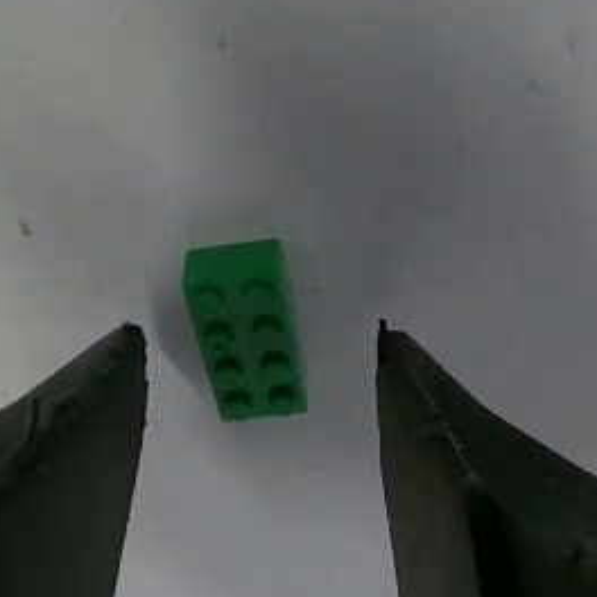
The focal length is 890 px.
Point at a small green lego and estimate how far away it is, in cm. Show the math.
Location: (238, 297)
Endpoints: (199, 339), (292, 323)
Size in the image = √((292 − 199)² + (339 − 323)²) = 94 px
Actual size ≈ 1.6 cm
Distance = focal length × actual size ÷ size in the image = 890 × 1.6 ÷ 94 = 15.1 cm
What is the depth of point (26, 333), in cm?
16.2
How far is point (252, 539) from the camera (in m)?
0.20
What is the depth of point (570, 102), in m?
0.14
